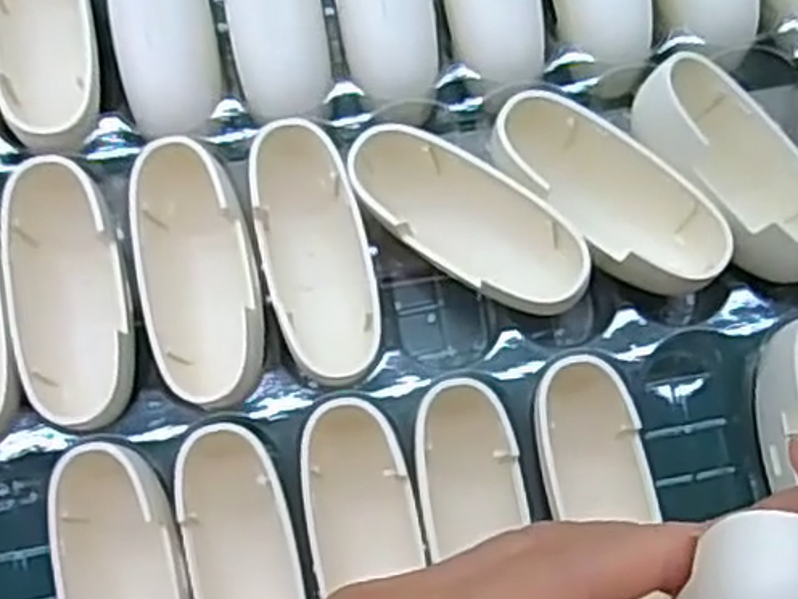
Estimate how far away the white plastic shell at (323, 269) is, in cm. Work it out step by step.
Edge pixels: (281, 121), (348, 385)
Real span ≈ 7.2 cm
Span in the image = sqrt((348 - 281)^2 + (385 - 121)^2) = 272 px
Focal length ≈ 1010 px
Depth = focal length * real span / span in the image = 1010 * 7.2 / 272 = 26.7 cm
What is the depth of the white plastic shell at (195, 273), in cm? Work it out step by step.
Edge pixels: (172, 136), (221, 408)
Real span ≈ 7.4 cm
Span in the image = sqrt((221 - 172)^2 + (408 - 136)^2) = 276 px
Depth = focal length * real span / span in the image = 1010 * 7.4 / 276 = 27.1 cm
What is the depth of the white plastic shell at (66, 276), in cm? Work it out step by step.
Edge pixels: (47, 154), (84, 431)
Real span ≈ 7.2 cm
Span in the image = sqrt((84 - 47)^2 + (431 - 154)^2) = 279 px
Depth = focal length * real span / span in the image = 1010 * 7.2 / 279 = 26.1 cm
